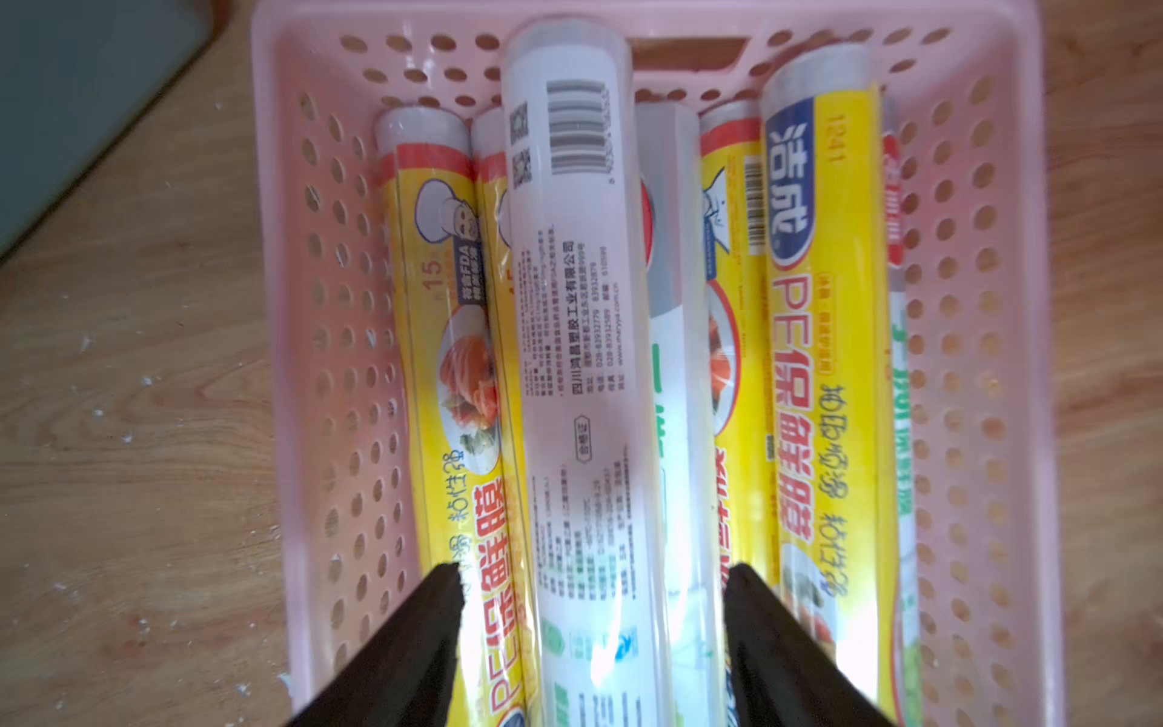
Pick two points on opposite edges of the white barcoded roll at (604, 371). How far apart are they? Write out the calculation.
True size ≈ 4.3 cm
Opposite edges: (519, 377), (651, 369)
Size in pixels = √((651 − 519)² + (377 − 369)²) = 132 px
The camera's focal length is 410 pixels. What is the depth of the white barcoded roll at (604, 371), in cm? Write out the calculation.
Distance = focal length × true size ÷ size in pixels = 410 × 4.3 ÷ 132 = 13.4 cm
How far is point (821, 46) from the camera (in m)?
0.147
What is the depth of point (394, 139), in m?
0.163
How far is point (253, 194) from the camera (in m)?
0.199
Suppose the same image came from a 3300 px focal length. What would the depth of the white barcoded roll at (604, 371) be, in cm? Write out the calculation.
Distance = focal length × true size ÷ size in pixels = 3300 × 4.3 ÷ 132 = 107.5 cm
